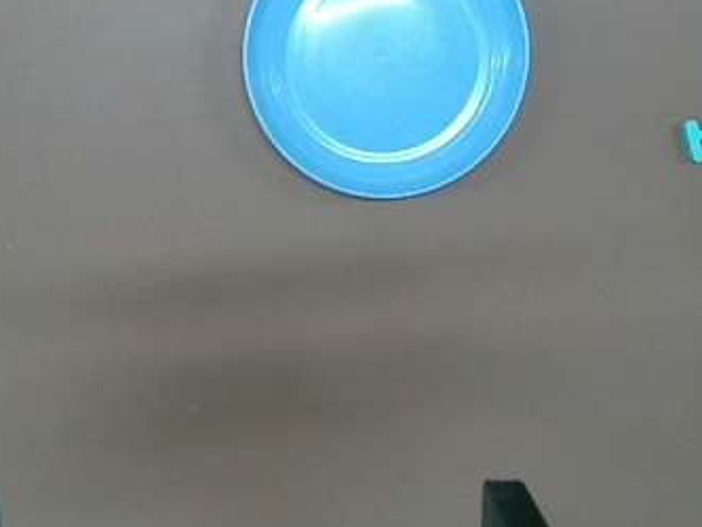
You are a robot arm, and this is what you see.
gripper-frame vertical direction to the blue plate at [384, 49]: up
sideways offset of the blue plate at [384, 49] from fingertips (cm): right 7.3
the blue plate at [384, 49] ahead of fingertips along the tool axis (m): 0.426
